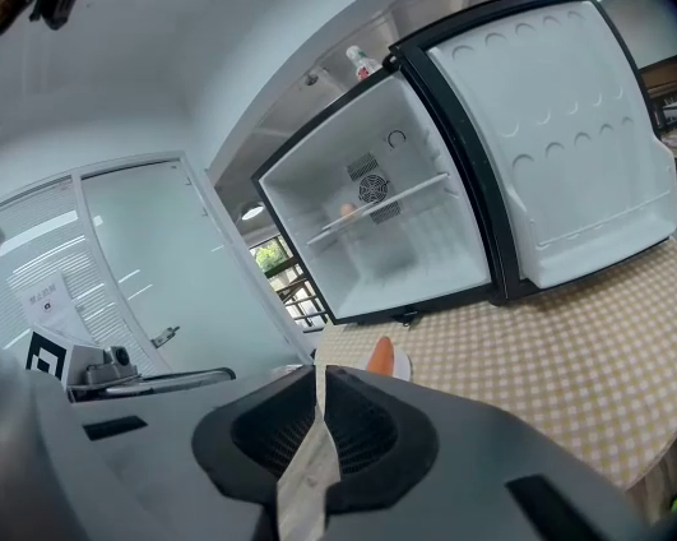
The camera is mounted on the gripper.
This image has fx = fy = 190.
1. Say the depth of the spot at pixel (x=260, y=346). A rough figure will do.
Around 61 inches.
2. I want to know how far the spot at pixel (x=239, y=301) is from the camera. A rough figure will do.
Around 59 inches.
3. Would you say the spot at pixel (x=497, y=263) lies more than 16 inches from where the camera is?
No.
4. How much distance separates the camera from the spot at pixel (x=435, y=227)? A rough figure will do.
Around 21 inches.
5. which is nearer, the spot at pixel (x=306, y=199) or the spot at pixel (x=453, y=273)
The spot at pixel (x=453, y=273).
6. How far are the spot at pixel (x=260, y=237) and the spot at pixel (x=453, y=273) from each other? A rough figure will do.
Around 152 inches.
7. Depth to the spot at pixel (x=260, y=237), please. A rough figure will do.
Around 147 inches.
